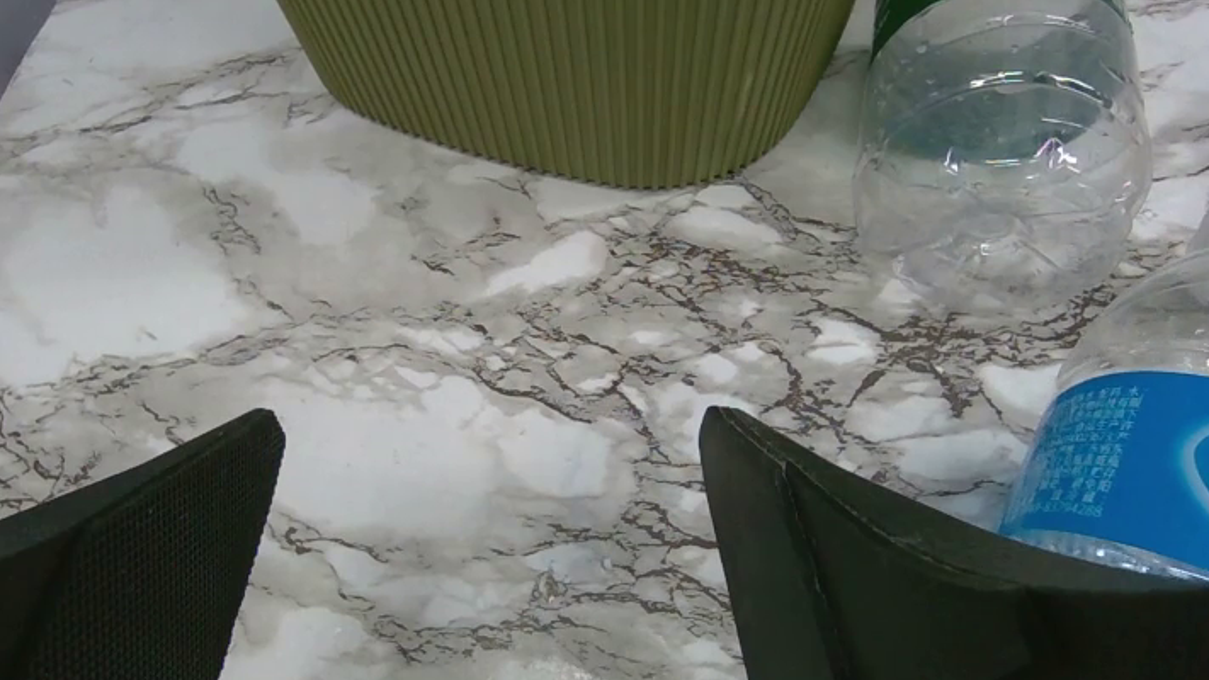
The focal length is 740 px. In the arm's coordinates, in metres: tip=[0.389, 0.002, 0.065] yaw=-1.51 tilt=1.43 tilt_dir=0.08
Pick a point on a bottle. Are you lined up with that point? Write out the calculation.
Bottle: at (1005, 162)
Going straight down, the gripper lands at: (525, 511)
Error right in the image ≈ 0.123 m
Error up in the image ≈ 0.062 m
Image right, in the arm's axes = (cos(yaw), sin(yaw)) = (cos(-1.51), sin(-1.51)) = (0.061, -0.998)
Image up, in the arm's axes = (-sin(yaw), cos(yaw)) = (0.998, 0.061)
Move = error right · image right + error up · image up = 0.123 · (0.061, -0.998) + 0.062 · (0.998, 0.061) = (0.069, -0.119) m
Goal = tip + move = (0.389, 0.002) + (0.069, -0.119) = (0.458, -0.117) m
Length of the move = √(0.069² + (-0.119)²) = 0.138 m
Lined up (within 0.02 m)? 0.138 ≥ 0.02, so no
